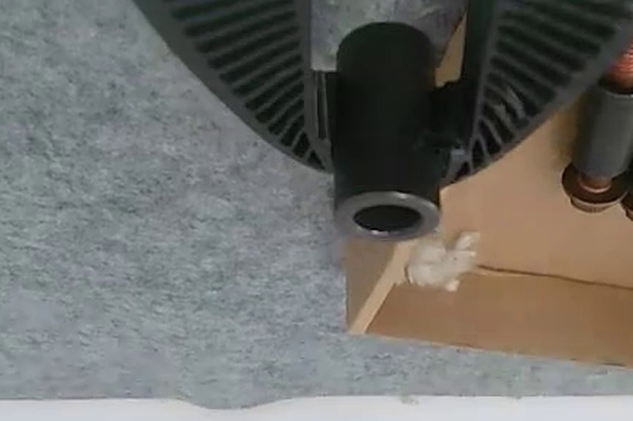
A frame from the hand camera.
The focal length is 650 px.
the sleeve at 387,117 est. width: 0.017 metres
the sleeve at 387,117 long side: 0.038 metres
